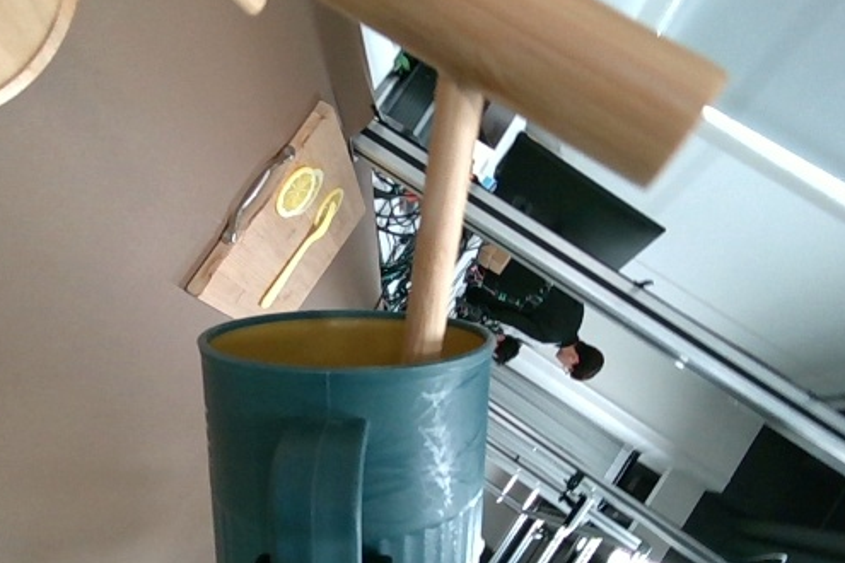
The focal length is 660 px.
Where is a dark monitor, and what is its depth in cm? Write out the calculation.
Pixel: (538, 181)
Opposite edges: (502, 159), (638, 249)
Size in pixels = sqrt((638 - 502)^2 + (249 - 159)^2) = 163 px
True size: about 30.8 cm
Distance from the camera = focal length * true size / size in pixels = 660 * 30.8 / 163 = 124.7 cm
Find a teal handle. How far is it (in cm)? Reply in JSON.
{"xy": [318, 461], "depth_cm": 13.5}
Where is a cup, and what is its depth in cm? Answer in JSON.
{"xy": [349, 449], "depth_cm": 13.7}
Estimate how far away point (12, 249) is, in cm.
41.4
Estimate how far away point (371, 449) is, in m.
0.15
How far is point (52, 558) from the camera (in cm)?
78.0
